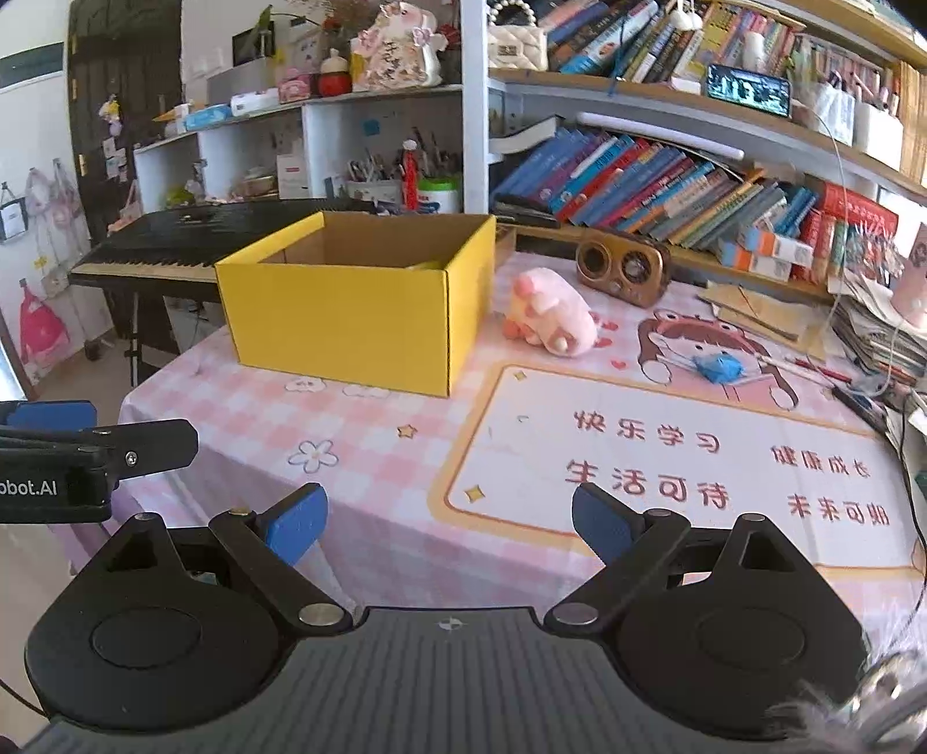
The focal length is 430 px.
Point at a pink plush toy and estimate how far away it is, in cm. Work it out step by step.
Pixel: (548, 322)
Opposite edges: (510, 296), (597, 328)
Apparent span = sqrt((597 - 510)^2 + (328 - 296)^2) = 93 px
Physical span: about 9.6 cm
Distance from the camera = focal length * physical span / apparent span = 430 * 9.6 / 93 = 44.4 cm
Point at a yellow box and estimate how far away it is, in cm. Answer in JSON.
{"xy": [348, 316], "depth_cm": 36.6}
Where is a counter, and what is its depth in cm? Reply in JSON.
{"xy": [406, 482], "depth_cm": 30.9}
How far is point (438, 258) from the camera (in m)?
0.535
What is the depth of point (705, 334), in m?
0.501
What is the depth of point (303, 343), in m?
0.398
